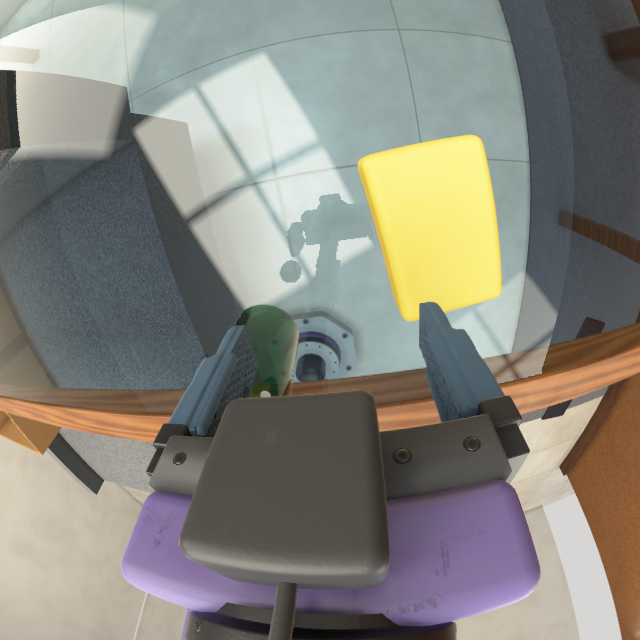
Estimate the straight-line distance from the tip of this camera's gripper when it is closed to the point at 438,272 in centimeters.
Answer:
9.6

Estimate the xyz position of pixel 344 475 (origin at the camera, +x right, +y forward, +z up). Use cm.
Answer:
(0.4, 3.9, -2.3)

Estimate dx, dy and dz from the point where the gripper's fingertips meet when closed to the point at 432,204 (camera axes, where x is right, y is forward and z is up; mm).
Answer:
(67, 13, 85)

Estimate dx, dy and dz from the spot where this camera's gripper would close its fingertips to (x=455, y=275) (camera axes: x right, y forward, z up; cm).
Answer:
(9.2, 3.7, 4.1)

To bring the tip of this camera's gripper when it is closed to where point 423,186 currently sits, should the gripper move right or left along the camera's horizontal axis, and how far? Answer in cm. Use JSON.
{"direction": "right", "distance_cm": 6.0}

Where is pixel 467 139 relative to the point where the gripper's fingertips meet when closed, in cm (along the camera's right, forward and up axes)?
(9.0, -1.1, 12.8)

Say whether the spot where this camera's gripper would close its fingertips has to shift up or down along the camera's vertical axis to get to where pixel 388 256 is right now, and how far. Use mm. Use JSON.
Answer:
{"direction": "up", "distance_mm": 53}

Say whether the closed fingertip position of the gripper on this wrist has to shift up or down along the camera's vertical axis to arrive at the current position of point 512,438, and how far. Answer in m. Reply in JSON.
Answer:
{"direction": "down", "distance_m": 0.026}

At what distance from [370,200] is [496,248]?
0.330 feet

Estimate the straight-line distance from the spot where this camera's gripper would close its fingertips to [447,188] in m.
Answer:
0.123

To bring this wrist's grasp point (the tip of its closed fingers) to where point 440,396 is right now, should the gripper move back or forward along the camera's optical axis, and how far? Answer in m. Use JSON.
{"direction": "back", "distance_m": 0.043}

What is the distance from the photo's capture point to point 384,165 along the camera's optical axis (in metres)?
0.161

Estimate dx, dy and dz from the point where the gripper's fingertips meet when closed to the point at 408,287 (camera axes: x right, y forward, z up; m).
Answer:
(0.057, 0.044, 0.032)

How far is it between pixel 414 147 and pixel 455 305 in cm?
12.1

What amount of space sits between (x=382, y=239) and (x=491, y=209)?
0.275ft

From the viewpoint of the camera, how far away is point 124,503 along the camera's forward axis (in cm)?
233.0

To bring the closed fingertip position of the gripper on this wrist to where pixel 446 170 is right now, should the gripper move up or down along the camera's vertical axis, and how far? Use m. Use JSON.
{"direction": "up", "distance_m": 0.106}

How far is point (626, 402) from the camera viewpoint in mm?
1130

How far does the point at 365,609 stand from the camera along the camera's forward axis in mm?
32

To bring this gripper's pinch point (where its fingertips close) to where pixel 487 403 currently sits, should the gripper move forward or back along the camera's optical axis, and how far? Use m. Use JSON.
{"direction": "back", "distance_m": 0.080}
